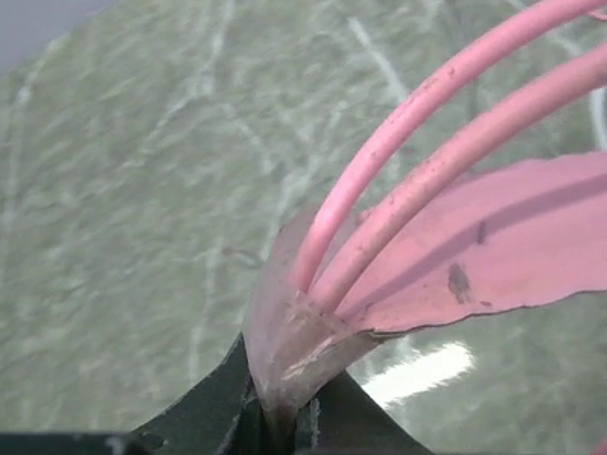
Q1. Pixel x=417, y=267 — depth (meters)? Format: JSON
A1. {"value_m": 0.096}

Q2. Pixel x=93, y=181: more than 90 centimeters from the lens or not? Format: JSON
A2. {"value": false}

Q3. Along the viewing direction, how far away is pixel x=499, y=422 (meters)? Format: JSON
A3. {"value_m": 0.383}

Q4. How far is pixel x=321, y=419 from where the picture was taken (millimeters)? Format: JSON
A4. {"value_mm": 86}

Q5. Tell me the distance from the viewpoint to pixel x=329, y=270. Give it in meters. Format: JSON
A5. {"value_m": 0.095}

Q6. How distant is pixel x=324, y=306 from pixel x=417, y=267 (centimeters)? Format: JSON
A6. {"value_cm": 1.6}

